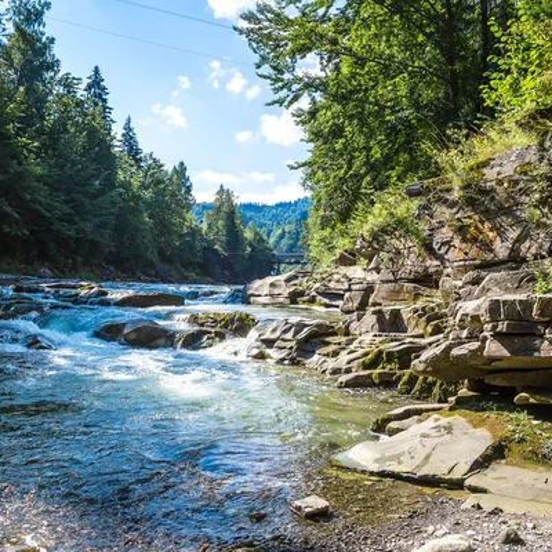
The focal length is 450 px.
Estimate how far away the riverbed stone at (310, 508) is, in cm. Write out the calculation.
Opposite edges: (292, 511), (329, 503)
Actual span: about 30.8 cm
Span in the image = sqrt((329 - 292)^2 + (511 - 503)^2) = 38 px
Distance from the camera = focal length * actual span / span in the image = 450 * 30.8 / 38 = 364.7 cm
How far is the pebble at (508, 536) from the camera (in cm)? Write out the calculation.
Opposite edges: (495, 540), (523, 540)
Actual span: about 19.0 cm
Span in the image = 523 - 495 = 28 px
Distance from the camera = focal length * actual span / span in the image = 450 * 19.0 / 28 = 305.4 cm
